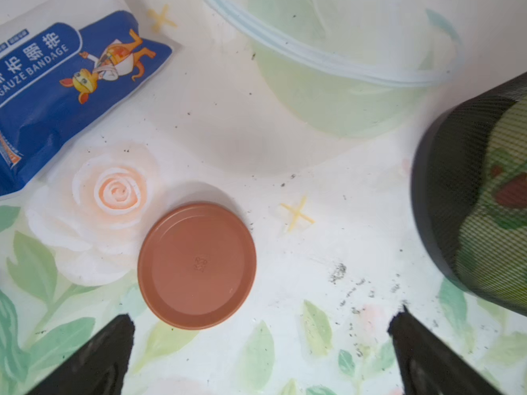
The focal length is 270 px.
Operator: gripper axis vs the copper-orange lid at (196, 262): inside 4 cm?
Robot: Nope.
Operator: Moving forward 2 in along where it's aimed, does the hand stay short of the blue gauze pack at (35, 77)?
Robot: Yep.
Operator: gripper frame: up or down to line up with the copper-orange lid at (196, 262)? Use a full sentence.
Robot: In the gripper's own frame, the vertical direction toward the copper-orange lid at (196, 262) is down.
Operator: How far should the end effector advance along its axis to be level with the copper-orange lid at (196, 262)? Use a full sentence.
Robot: Along where the gripper points, the separation between its tips and the copper-orange lid at (196, 262) is 7.7 cm.
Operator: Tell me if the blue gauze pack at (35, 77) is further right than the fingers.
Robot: Nope.
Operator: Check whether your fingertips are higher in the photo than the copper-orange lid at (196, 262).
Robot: Nope.
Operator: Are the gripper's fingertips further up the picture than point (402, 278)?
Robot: Nope.
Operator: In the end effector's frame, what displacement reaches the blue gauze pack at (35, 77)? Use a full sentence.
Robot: The TCP reaches the blue gauze pack at (35, 77) after a tool-frame translation of 13.6 cm left, 6.7 cm up and 10.4 cm forward.
